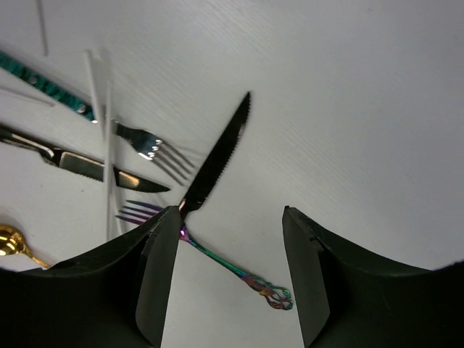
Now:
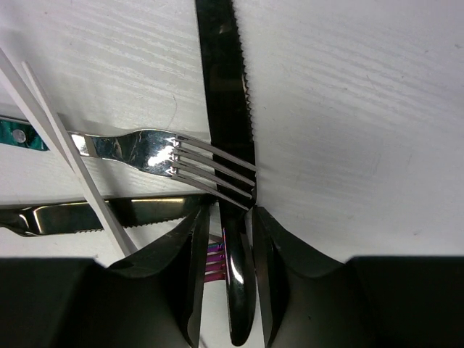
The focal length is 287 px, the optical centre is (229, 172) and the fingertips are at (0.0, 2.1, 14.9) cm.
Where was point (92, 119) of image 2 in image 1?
[121, 115]
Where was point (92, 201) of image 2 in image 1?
[106, 163]
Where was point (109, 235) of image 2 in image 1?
[104, 187]
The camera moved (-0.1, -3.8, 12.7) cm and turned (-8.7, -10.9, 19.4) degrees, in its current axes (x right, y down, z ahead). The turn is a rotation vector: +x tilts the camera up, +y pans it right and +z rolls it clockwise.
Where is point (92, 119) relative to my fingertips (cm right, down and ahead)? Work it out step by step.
In image 1: (121, 115)
Lens distortion: small
Without the rotation = (121, 115) rotated by (8.7, 10.9, -19.4) degrees = (157, 103)
Shift in x = 157 − 92 = 65 px
Pixels from centre = 157 − 229 = -72 px
Depth = (focal length × move right − pixels from centre × move ahead) ÷ shift = (287 × (-0.1) − (-72) × 12.7) ÷ 65 = (-28.7 − (-914.4)) ÷ 65 = 885.7 ÷ 65 = 13.6 cm
Right of the camera = (x − centre x) × depth ÷ focal length = (92 − 229) × 13.6 ÷ 287 = -6.5 cm
Down from the camera = (y − centre y) × depth ÷ focal length = (119 − 172) × 13.6 ÷ 287 = -2.5 cm
From the fingertips = (right, down, depth) − fingertips = (-6.5, -2.5, 13.6) − (0.0, 2.1, 14.9) = (-6.5, -4.6, -1.3) cm
Between the fingers? no
